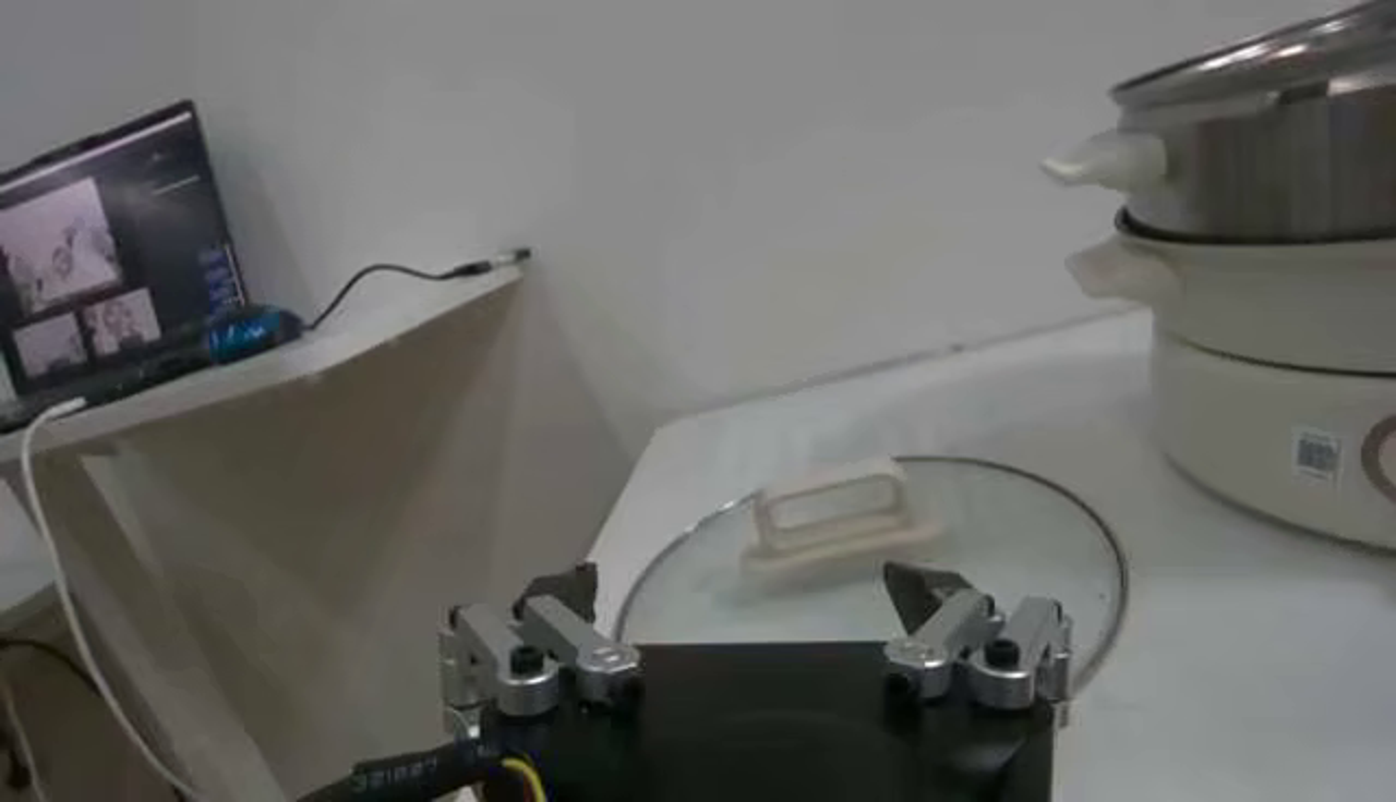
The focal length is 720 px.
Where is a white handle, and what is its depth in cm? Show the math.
Location: (1117, 160)
Edge pixels: (1061, 156), (1166, 164)
Size in pixels = √((1166 − 1061)² + (164 − 156)²) = 105 px
Actual size ≈ 5.1 cm
Distance from the camera = focal length × actual size / size in pixels = 720 × 5.1 / 105 = 35.0 cm
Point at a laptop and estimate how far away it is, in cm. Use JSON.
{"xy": [118, 260], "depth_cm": 79.3}
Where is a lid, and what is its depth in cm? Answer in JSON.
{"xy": [1336, 46], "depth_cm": 25.3}
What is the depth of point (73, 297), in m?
0.816
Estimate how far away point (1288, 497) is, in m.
0.330
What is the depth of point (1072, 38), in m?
0.615
